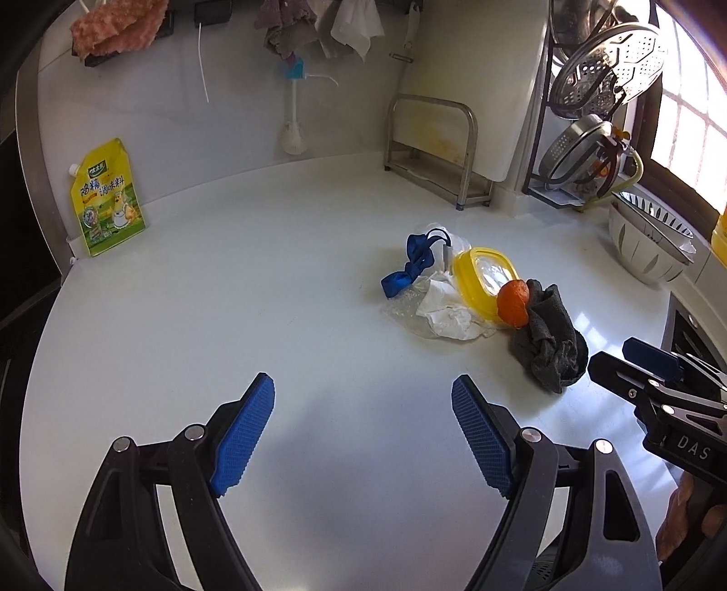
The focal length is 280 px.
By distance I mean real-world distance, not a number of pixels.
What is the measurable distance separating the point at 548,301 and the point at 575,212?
512 millimetres

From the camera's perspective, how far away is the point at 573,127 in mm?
260

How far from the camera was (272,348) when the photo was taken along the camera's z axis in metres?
0.203

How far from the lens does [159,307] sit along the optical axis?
22.7 cm

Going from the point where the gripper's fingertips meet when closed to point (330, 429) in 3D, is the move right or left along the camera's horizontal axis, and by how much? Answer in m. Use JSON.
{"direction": "left", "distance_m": 0.020}

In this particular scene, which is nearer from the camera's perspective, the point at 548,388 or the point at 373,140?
the point at 548,388

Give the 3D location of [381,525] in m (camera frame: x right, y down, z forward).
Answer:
(0.010, 0.121, 0.117)

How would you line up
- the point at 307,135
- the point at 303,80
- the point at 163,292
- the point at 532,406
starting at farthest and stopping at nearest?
the point at 307,135 > the point at 303,80 > the point at 163,292 > the point at 532,406

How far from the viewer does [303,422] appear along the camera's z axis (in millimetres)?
162

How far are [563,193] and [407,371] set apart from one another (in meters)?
0.488

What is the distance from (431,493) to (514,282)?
165 mm

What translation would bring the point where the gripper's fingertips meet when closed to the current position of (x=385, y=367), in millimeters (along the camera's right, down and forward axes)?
(16, 10, 65)

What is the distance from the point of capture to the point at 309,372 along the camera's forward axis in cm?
19.0

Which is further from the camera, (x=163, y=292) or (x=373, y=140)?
(x=373, y=140)

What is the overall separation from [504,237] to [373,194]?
0.214 meters

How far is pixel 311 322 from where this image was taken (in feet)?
0.735

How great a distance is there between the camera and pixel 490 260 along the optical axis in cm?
23.9

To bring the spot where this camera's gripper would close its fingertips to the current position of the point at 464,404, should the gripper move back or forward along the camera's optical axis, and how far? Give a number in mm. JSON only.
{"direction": "back", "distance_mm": 31}

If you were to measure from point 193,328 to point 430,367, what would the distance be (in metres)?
0.200

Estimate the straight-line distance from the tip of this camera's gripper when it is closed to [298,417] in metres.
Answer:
0.066

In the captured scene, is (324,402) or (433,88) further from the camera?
(433,88)

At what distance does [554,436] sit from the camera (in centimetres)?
15.0

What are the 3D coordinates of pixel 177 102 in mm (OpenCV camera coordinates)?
(-289, -314, 272)

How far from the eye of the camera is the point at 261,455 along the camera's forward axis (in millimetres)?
143

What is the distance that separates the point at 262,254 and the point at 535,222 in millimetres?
435

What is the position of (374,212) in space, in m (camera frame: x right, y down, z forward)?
(0.015, -0.129, 0.375)

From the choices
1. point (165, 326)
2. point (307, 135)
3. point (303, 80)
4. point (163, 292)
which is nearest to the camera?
point (165, 326)
